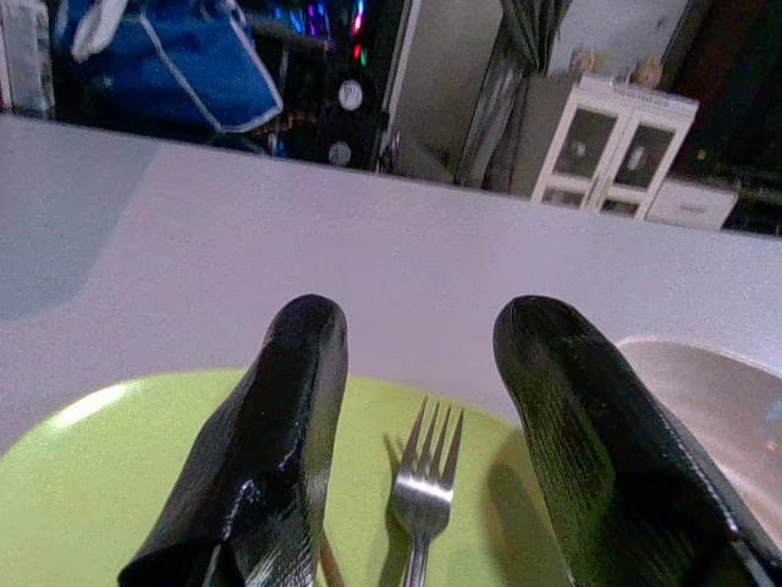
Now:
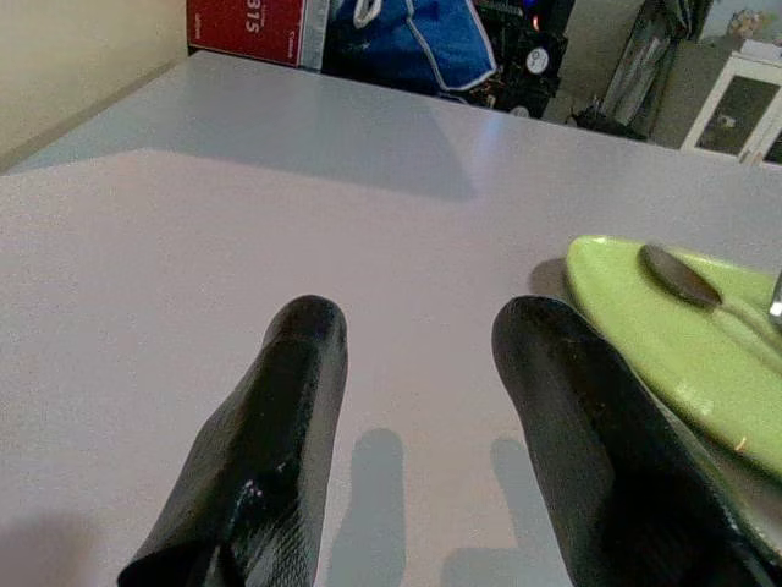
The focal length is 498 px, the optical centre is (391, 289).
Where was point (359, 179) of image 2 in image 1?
out of view
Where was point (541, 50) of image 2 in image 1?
[353, 85]
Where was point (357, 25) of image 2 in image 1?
[77, 58]
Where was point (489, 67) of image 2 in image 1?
[273, 105]
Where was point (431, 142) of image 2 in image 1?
[95, 208]
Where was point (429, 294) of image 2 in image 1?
out of view
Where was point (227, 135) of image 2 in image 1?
out of view
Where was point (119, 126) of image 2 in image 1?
out of view
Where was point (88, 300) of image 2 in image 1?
out of view
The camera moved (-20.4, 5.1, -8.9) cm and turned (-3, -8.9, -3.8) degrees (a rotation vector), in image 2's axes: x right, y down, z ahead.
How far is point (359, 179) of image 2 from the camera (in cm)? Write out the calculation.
Same point in image 1: out of view, so can't triangulate
Depth ≈ 37.1 cm
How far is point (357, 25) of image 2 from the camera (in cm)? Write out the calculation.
Same point in image 1: (77, 58)
Lens distortion: small
Corrected for the turn = (77, 58) rotated by (3, 8.9, 3.8) degrees = (185, 28)
Shift in x = 185 - 357 = -172 px
Pixels from centre = 185 - 391 = -206 px
Depth = (focal length · move right - pixels from centre · move ahead) / shift = (498 · (-20.4) - (-206) · (-8.9)) / (-172) = (-10159.2 - 1833.4) / (-172) = -11992.6 / (-172) = 69.7 cm
